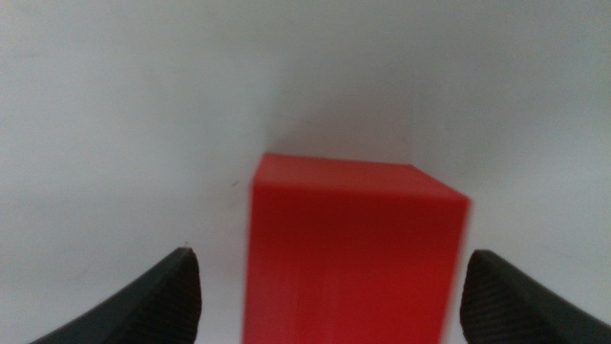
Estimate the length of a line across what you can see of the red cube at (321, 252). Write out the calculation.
Actual span: about 5.9 cm
Edges: (249, 248), (455, 260)
Apparent span = sqrt((455 - 249)^2 + (260 - 248)^2) = 206 px
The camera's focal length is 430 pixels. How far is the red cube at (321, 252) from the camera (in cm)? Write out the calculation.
Depth = focal length * actual span / apparent span = 430 * 5.9 / 206 = 12.3 cm
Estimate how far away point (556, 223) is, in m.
0.164
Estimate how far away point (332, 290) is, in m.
0.121
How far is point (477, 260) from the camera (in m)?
0.111
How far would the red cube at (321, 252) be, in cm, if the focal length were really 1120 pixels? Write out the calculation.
Depth = focal length * actual span / apparent span = 1120 * 5.9 / 206 = 32.1 cm
